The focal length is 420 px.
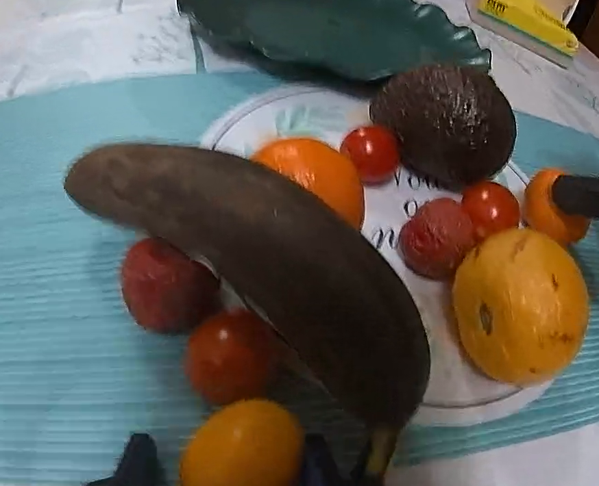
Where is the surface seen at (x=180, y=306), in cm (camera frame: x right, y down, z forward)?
(-3.6, 1.9, 12.2)

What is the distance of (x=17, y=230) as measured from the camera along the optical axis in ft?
0.500

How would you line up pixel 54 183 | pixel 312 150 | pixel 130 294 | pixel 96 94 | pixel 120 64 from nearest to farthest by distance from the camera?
pixel 130 294
pixel 312 150
pixel 54 183
pixel 96 94
pixel 120 64

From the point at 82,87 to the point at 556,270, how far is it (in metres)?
0.257

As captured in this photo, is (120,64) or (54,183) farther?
(120,64)

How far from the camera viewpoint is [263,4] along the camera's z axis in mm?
324

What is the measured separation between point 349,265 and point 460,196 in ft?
0.425

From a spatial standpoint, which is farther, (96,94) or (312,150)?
(96,94)

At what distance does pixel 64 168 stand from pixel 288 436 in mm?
160

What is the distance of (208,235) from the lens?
0.107 m

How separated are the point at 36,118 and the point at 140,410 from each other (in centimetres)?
18.3

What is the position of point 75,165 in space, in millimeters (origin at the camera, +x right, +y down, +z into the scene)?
(-76, -31, 132)

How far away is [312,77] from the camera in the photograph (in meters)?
0.255

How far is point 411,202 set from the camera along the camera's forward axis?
0.643 ft

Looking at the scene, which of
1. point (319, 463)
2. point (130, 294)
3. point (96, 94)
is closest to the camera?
point (319, 463)

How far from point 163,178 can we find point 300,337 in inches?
2.25

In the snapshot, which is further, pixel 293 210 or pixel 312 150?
pixel 312 150

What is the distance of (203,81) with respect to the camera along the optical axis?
0.236m

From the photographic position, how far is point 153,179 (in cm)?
11.4

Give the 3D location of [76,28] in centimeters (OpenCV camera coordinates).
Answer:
(-16.9, -19.2, 28.5)

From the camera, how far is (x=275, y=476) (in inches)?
3.62

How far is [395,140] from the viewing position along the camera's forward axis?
0.191 metres

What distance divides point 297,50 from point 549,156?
0.187 metres
